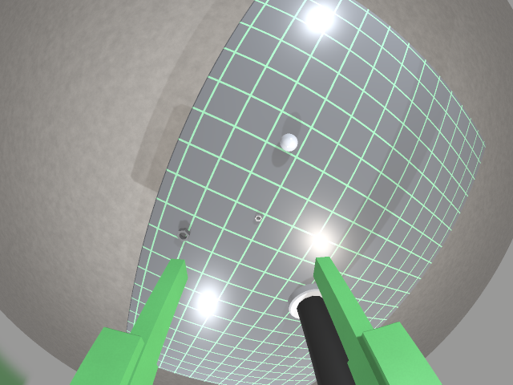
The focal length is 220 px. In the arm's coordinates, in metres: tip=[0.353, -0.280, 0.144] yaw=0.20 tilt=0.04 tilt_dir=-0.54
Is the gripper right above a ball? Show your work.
Ball: at (288, 142)
Going straight down, the gripper lands at: (245, 192)
Gap right in the picture ≈ 0.059 m
Gap up in the picture ≈ 0.077 m
Picture right, in the arm's axes = (cos(yaw), sin(yaw)) = (cos(0.20), sin(0.20)) = (0.980, 0.199)
Picture up, in the arm's axes = (-sin(yaw), cos(yaw)) = (-0.199, 0.980)
Move = gap right · picture right + gap up · picture up = 0.059 · (0.980, 0.199) + 0.077 · (-0.199, 0.980) = (0.042, 0.087) m
New position = tip + move = (0.353, -0.280) + (0.042, 0.087) = (0.395, -0.193) m
Length of the move = √(0.042² + 0.087²) = 0.097 m
Lined up (within 0.02 m)? 0.097 ≥ 0.02, so no
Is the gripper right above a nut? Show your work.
Nut: at (185, 232)
Going straight down, the gripper lands at: (245, 192)
Gap right in the picture ≈ -0.098 m
Gap up in the picture ≈ -0.062 m
Picture right, in the arm's axes = (cos(yaw), sin(yaw)) = (cos(0.20), sin(0.20)) = (0.980, 0.199)
Picture up, in the arm's axes = (-sin(yaw), cos(yaw)) = (-0.199, 0.980)
Move = gap right · picture right + gap up · picture up = -0.098 · (0.980, 0.199) + (-0.062) · (-0.199, 0.980) = (-0.084, -0.080) m
New position = tip + move = (0.353, -0.280) + (-0.084, -0.080) = (0.269, -0.360) m
Length of the move = √((-0.084)² + (-0.080)²) = 0.116 m
Lined up (within 0.02 m)? 0.116 ≥ 0.02, so no
